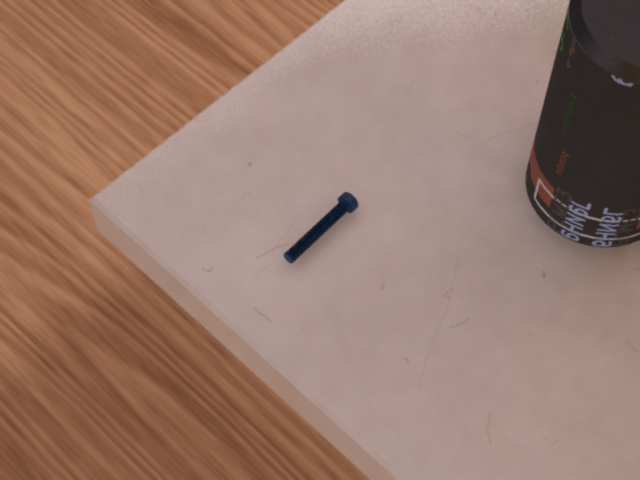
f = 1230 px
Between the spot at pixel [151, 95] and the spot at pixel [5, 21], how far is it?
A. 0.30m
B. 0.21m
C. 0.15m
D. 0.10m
B.
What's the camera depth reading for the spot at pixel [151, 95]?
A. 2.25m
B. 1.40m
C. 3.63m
B.
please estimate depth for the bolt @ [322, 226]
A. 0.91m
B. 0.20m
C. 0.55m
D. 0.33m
C.
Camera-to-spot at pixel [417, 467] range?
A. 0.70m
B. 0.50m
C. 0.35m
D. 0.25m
B.
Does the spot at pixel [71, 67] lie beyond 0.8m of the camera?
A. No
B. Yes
B.
